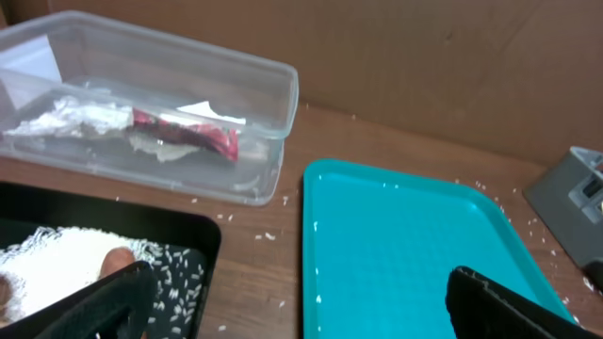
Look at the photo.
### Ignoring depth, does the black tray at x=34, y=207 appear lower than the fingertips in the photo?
no

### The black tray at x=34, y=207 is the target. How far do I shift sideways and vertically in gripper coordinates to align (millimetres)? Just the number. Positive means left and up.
236, -75

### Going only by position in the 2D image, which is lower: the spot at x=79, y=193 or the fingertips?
the fingertips

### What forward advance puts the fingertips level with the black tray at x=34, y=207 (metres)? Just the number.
0.154

